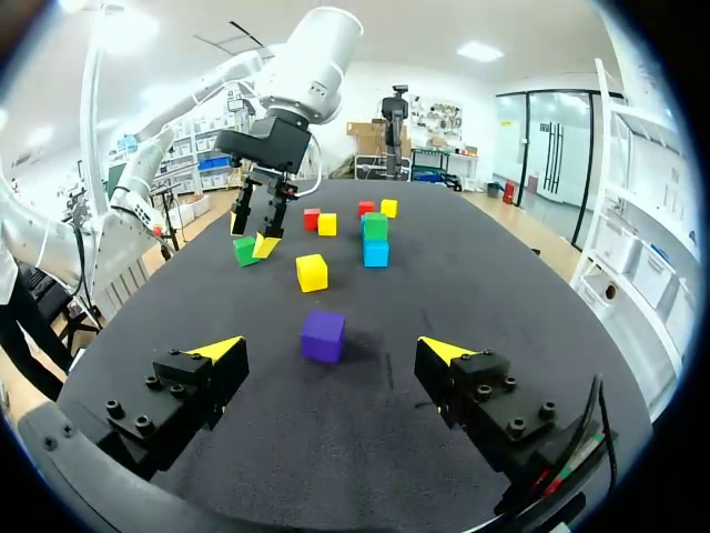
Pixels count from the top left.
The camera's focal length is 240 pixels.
<question>How far off is the blue cube at <376, 252> from whoever took this picture (cm)?</question>
<answer>Roughly 30 centimetres.</answer>
<question>How far off is point <537, 204> from whoever took this picture (cm)?</question>
<answer>Roughly 306 centimetres.</answer>
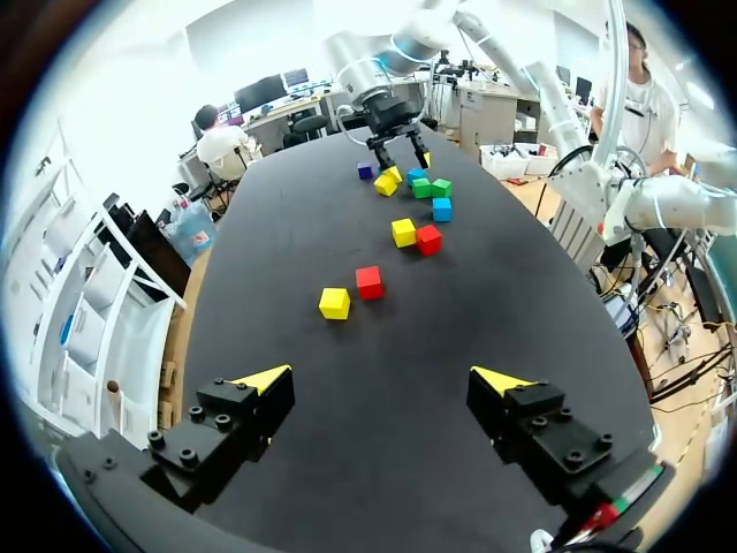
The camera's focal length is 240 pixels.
<question>How far off is the purple cube at <364, 171> from whoever took this picture (cm)?</question>
<answer>Roughly 52 centimetres.</answer>
<question>How far off is point <533, 183> from whoever took this picture (cm)?</question>
<answer>Roughly 173 centimetres.</answer>
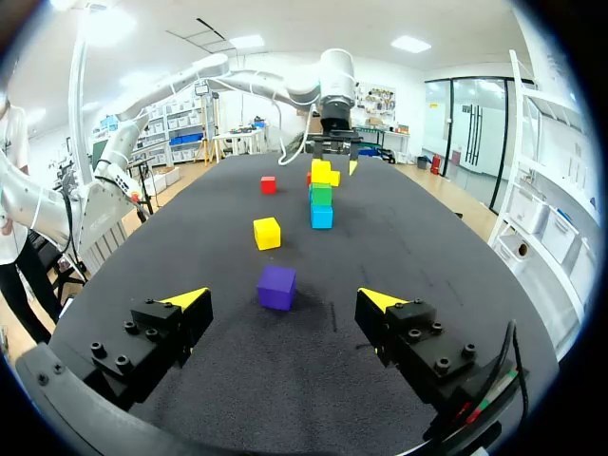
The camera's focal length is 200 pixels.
<question>How far off is the purple cube at <276, 287> from whoever took this picture (cm)?</question>
<answer>Roughly 17 centimetres.</answer>
<question>How far off is point <357, 216> from whoever took this picture (cm)?</question>
<answer>Roughly 34 centimetres.</answer>
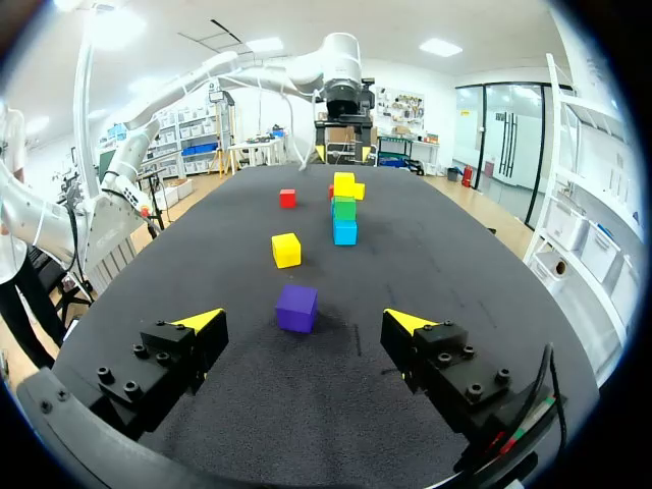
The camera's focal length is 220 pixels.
<question>How far off is the pyramid at <345, 210> from whoever took this picture (cm)?</question>
<answer>Roughly 30 centimetres.</answer>
<question>How far off is the purple cube at <295, 308> from whoever took this picture (cm)?</question>
<answer>Roughly 17 centimetres.</answer>
